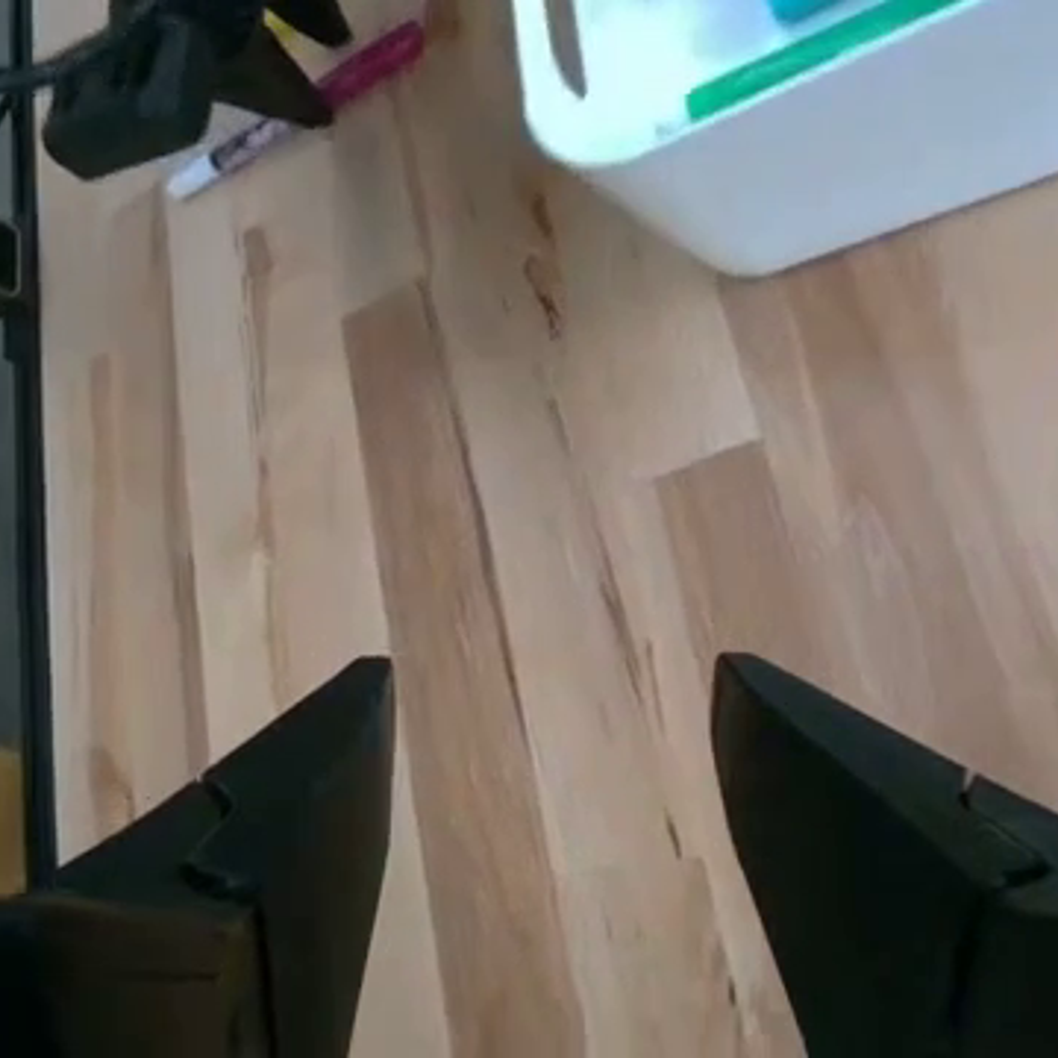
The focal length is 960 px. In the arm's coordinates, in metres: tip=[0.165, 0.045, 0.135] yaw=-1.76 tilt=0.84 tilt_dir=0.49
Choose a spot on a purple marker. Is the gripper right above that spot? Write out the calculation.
Purple marker: at (380, 60)
Where the gripper would land: (878, 737)
Gap right in the image ≈ -0.146 m
Gap up in the image ≈ 0.250 m
Image right, in the arm's axes = (cos(yaw), sin(yaw)) = (cos(-1.76), sin(-1.76)) = (-0.188, -0.982)
Image up, in the arm's axes = (-sin(yaw), cos(yaw)) = (0.982, -0.188)
Move = gap right * image right + gap up * image up = -0.146 * (-0.188, -0.982) + 0.250 * (0.982, -0.188) = (0.273, 0.096) m
Goal = tip + move = (0.165, 0.045) + (0.273, 0.096) = (0.438, 0.141) m
Distance to move = sqrt(0.273^2 + 0.096^2) = 0.289 m
Lined up (within 0.02 m)? 0.289 >= 0.02, so no
